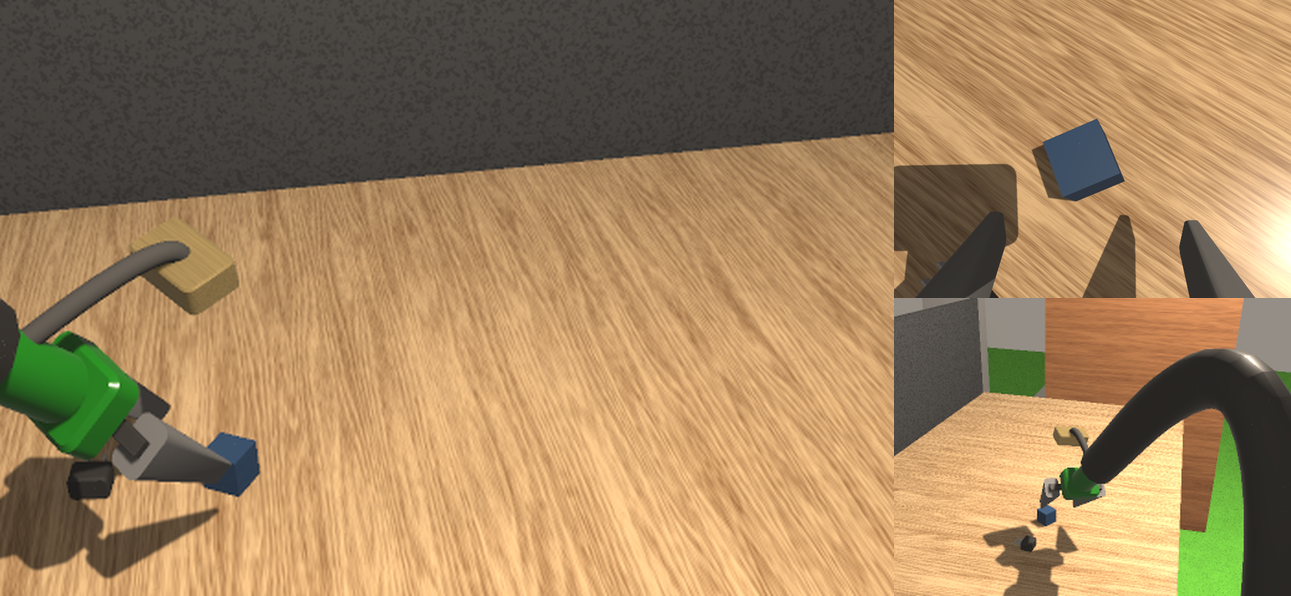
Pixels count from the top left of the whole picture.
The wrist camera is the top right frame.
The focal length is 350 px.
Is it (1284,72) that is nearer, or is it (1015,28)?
(1284,72)

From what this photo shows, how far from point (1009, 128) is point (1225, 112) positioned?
0.128 metres

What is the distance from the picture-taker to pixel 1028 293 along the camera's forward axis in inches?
7.67

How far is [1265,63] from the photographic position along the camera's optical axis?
0.656ft

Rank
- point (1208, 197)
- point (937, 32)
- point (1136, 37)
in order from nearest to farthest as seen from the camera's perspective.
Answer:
point (1208, 197) → point (1136, 37) → point (937, 32)

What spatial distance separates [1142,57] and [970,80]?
11.2 cm

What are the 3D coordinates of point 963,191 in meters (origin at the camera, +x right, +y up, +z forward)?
(-0.079, -0.026, 0.215)

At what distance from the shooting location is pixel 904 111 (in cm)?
23.4

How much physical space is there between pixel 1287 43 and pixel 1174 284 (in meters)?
0.148

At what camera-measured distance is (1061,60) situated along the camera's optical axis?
0.222 m

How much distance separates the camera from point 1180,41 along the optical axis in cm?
21.2

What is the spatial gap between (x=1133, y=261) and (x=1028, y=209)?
0.066 metres

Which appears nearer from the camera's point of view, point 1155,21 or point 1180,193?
point 1180,193

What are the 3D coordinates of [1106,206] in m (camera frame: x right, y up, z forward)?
(0.008, -0.032, 0.198)

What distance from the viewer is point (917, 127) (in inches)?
9.04

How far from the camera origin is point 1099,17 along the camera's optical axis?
225 mm

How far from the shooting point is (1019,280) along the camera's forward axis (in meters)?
0.197
